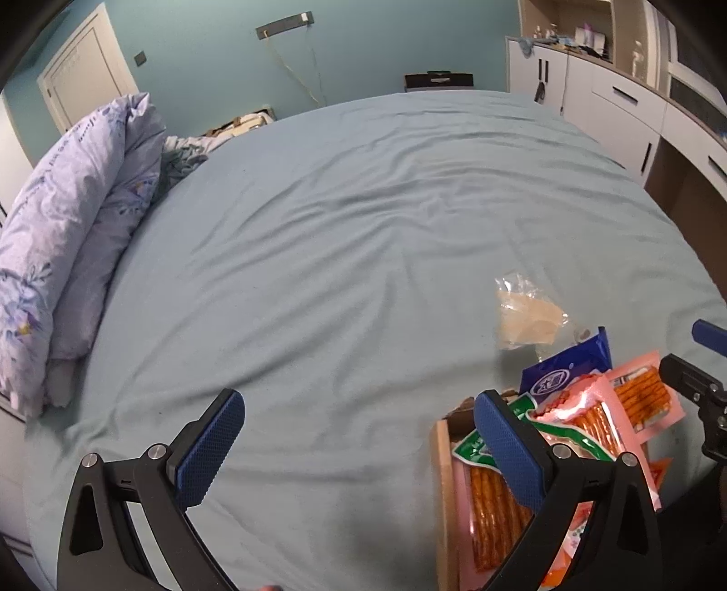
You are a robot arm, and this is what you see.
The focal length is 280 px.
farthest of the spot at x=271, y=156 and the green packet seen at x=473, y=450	the spot at x=271, y=156
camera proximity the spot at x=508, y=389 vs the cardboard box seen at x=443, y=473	the cardboard box seen at x=443, y=473
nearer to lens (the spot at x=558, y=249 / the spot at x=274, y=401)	the spot at x=274, y=401
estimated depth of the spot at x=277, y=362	28.0cm
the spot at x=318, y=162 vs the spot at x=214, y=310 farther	the spot at x=318, y=162
